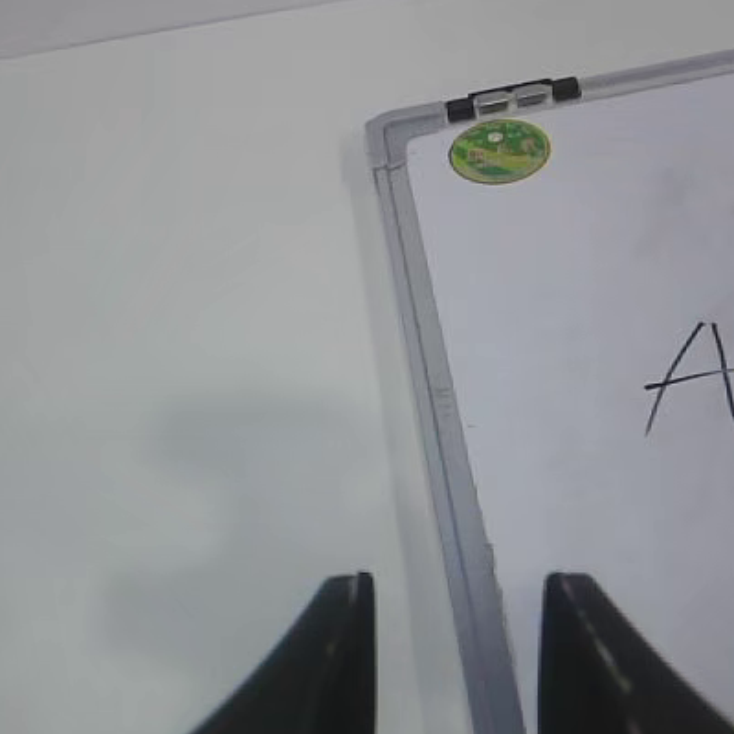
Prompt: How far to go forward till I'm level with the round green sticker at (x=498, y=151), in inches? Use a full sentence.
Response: Ignoring sideways offset, the round green sticker at (x=498, y=151) is ahead of the fingertips along the gripper's axis by 16.1 inches.

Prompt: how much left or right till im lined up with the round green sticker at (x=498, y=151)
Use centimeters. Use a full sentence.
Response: With respect to the gripper tips, the lateral displacement of the round green sticker at (x=498, y=151) is 2.7 centimeters right.

